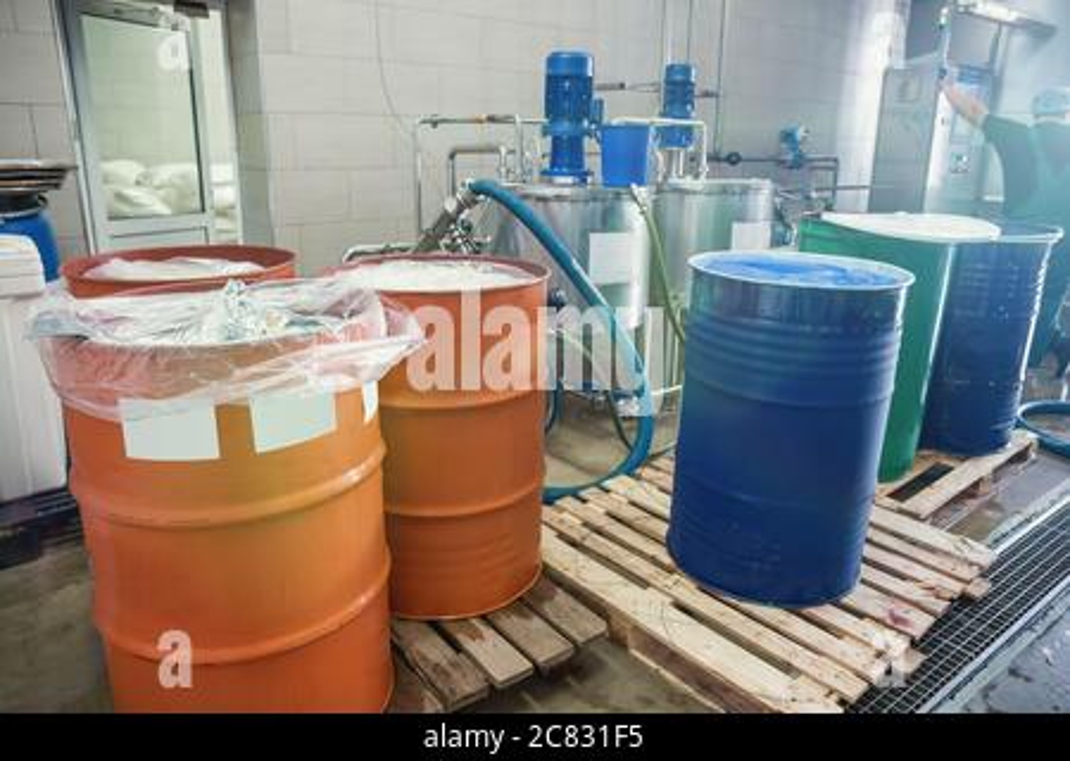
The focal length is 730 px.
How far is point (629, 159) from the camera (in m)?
3.041
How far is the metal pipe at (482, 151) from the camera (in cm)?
350.6
